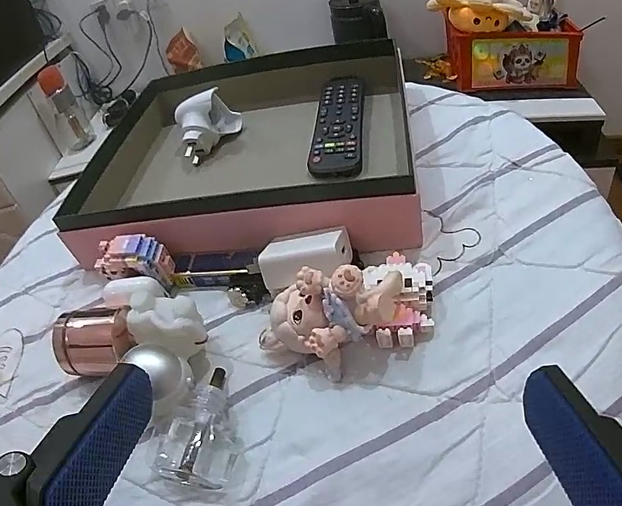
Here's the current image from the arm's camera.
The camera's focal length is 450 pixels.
The distance between the lens and the doll located at 317,316 is 9 in.
Comparing how far the pink box located at 214,228 and the black remote located at 339,128 are from the camera, the nearer is the pink box.
The white plug adapter located at 204,120 appears at a camera distance of 16 in.
The range from the camera to the red toy crate located at 513,56 is 36 in.
